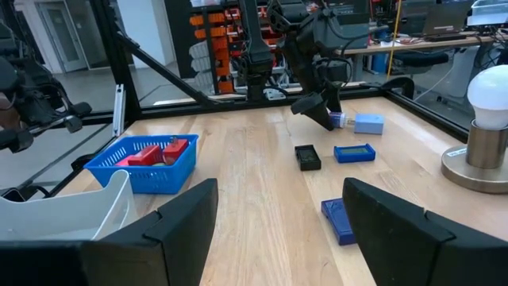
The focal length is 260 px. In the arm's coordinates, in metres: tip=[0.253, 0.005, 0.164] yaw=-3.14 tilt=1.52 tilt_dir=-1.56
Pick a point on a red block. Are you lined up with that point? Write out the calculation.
Red block: at (173, 150)
Where the gripper would land if lowered vertically: below the picture
Error right in the picture ≈ -0.155 m
Error up in the picture ≈ 0.275 m
Picture right, in the arm's axes = (cos(yaw), sin(yaw)) = (cos(-3.14), sin(-3.14)) = (-1.000, -0.002)
Picture up, in the arm's axes = (-sin(yaw), cos(yaw)) = (0.002, -1.000)
Move = error right · picture right + error up · picture up = -0.155 · (-1.000, -0.002) + 0.275 · (0.002, -1.000) = (0.156, -0.275) m
New position = tip + move = (0.253, 0.005) + (0.156, -0.275) = (0.409, -0.270) m
Distance to move = √(0.156² + (-0.275)²) = 0.316 m
Lined up (within 0.02 m)? 0.316 ≥ 0.02, so no
